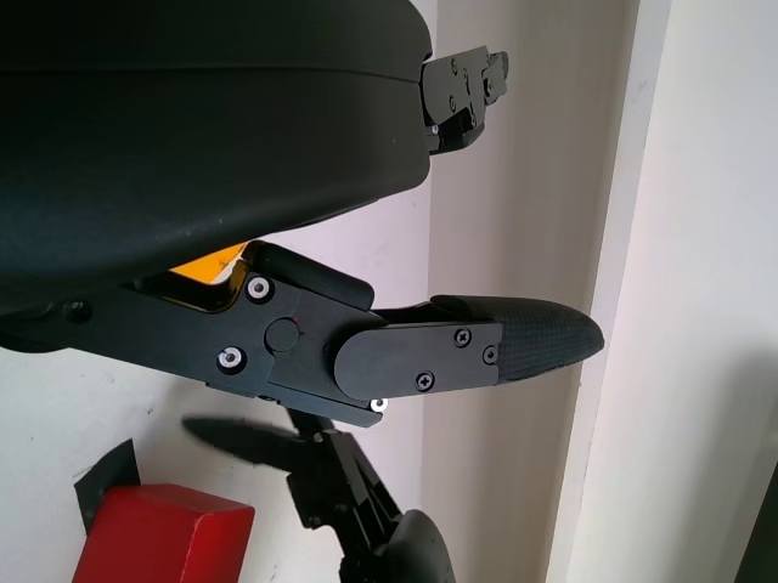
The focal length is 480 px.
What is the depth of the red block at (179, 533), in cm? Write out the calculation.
True size: about 5.8 cm
Endpoints: (90, 533), (248, 533)
Apparent size = 248 - 90 = 158 px
Depth = focal length * true size / apparent size = 480 * 5.8 / 158 = 17.6 cm
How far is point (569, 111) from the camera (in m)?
0.461
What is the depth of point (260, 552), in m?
0.287
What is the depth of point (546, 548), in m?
0.621
